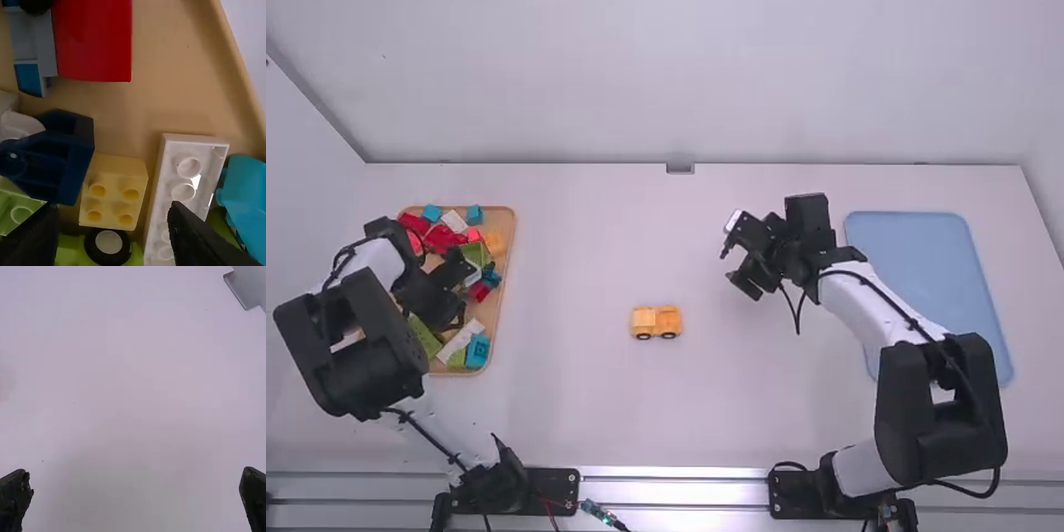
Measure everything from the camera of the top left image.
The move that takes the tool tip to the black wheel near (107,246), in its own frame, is 3 millimeters left, 46 millimeters down and 18 millimeters forward.
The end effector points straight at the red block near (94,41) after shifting 7 millimeters left and 69 millimeters up.
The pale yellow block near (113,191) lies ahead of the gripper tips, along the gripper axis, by 17 millimeters.
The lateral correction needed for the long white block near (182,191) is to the right.
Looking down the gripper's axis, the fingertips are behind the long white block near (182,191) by 27 millimeters.
